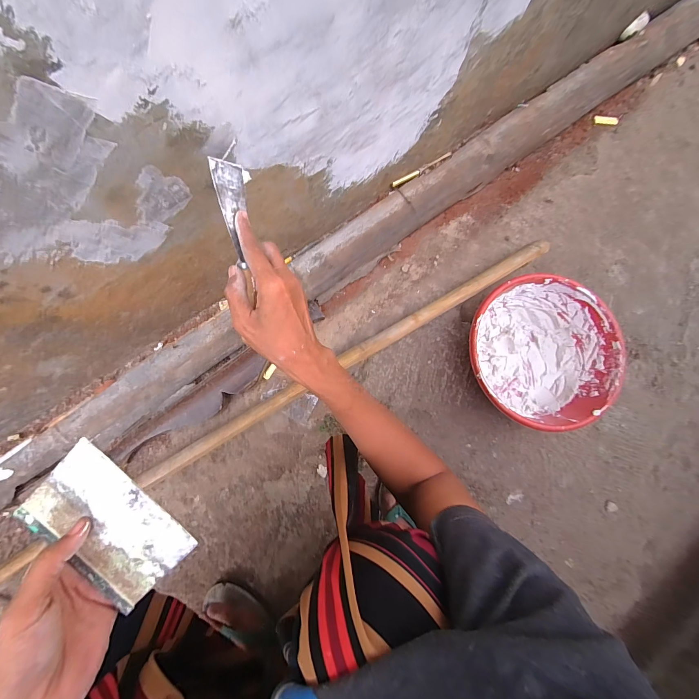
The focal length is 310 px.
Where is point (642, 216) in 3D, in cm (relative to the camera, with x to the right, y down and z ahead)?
(62.0, -28.2, 65.9)

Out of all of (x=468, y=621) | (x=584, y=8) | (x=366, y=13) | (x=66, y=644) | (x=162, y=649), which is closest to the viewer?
(x=468, y=621)

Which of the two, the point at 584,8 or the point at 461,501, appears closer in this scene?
the point at 461,501

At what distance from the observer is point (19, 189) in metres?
0.224

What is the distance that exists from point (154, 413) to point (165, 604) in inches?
11.00

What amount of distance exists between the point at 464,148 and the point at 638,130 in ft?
1.462

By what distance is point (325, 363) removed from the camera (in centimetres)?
31.1

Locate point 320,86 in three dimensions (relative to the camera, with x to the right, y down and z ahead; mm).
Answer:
(-29, -259, 306)

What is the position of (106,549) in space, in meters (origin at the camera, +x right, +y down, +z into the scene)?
(-0.193, 0.159, 0.248)

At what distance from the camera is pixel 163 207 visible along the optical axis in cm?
31.2

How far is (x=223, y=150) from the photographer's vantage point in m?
0.299

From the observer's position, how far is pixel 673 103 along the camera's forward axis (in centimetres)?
69.5

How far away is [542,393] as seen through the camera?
588mm

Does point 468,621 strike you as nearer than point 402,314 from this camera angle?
Yes

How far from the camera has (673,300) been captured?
63.9 cm

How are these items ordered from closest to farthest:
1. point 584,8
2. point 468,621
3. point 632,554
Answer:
point 468,621, point 584,8, point 632,554

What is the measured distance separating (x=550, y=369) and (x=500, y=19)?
53.5 cm

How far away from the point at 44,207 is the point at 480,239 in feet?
2.126

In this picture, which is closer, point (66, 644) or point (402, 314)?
point (66, 644)

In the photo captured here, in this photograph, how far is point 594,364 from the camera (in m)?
0.557

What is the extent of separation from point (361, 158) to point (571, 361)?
52.1 centimetres

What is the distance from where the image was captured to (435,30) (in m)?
0.336

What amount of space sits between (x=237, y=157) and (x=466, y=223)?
0.479 meters
